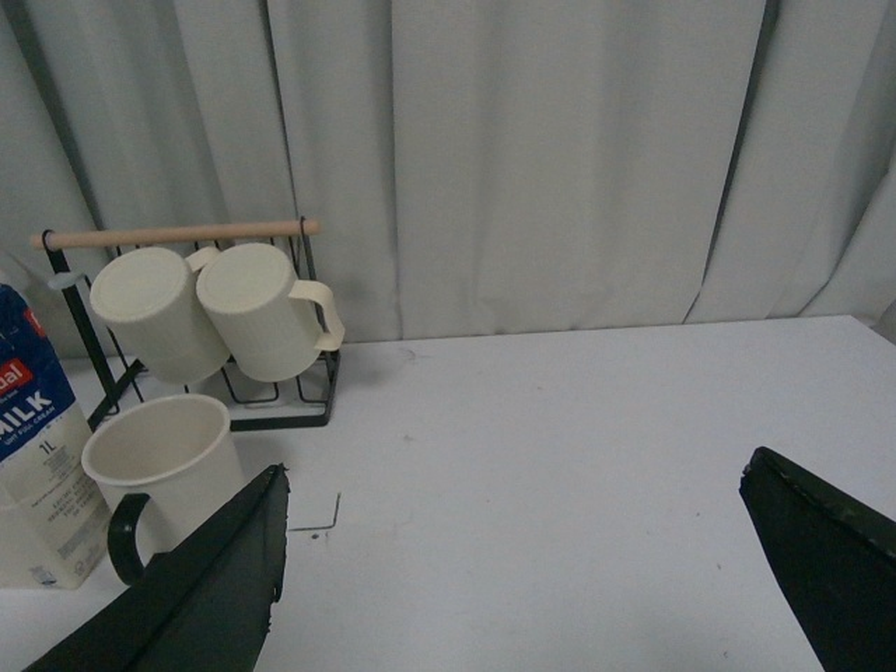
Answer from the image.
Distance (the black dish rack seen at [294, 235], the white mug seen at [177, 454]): 20.4 cm
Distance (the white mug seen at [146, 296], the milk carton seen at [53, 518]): 16.4 cm
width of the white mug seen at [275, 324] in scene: 8.4 cm
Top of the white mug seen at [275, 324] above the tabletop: 16.8 cm
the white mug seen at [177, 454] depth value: 43.5 cm
